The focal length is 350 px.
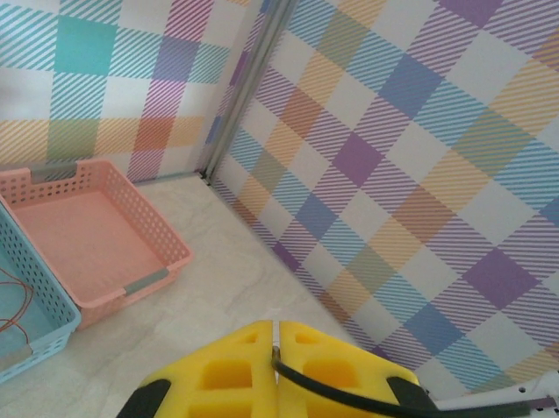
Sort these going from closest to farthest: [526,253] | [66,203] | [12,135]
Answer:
[12,135], [526,253], [66,203]

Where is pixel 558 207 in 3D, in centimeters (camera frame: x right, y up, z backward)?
(44.9, 0.3, -55.6)

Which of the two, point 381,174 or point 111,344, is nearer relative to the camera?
point 111,344

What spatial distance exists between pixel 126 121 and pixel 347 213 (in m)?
0.510

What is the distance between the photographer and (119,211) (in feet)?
2.315

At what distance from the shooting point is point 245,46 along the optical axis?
78.1 cm

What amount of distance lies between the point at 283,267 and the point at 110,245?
1.260 feet

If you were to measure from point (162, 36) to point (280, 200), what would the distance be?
0.451m

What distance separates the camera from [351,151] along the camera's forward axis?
74.6cm

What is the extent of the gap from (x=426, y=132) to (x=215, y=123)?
51.7cm

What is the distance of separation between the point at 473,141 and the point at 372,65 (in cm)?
24.0

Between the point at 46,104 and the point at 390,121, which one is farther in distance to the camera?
the point at 390,121

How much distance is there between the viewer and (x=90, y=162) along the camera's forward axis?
0.665 meters

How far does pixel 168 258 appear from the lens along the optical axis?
654mm

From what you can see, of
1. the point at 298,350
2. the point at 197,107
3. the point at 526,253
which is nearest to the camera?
the point at 298,350

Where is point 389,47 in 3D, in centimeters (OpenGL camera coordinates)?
(20.8, 30.7, -65.5)

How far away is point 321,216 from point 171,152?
15.90 inches

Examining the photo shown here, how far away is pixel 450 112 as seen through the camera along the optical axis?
61.8 cm

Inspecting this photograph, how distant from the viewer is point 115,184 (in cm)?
69.5

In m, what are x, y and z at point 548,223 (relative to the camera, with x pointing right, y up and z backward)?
(0.442, -0.025, -0.568)

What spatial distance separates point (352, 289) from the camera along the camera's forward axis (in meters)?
0.817

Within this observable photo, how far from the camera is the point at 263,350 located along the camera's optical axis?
0.073m
